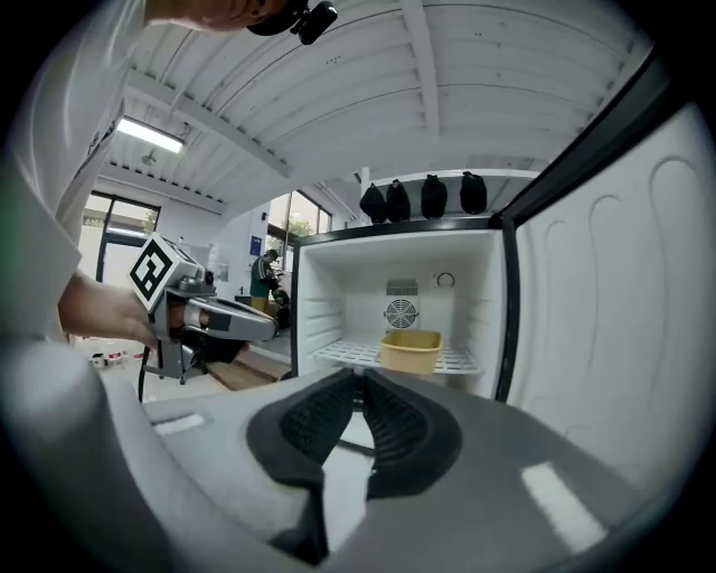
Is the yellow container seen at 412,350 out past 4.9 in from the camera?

Yes

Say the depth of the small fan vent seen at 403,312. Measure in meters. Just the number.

0.459

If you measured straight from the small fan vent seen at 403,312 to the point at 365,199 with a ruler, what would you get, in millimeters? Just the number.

760

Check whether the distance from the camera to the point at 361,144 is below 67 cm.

No

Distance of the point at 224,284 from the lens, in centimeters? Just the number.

260.8

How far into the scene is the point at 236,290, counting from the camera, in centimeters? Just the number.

305.2

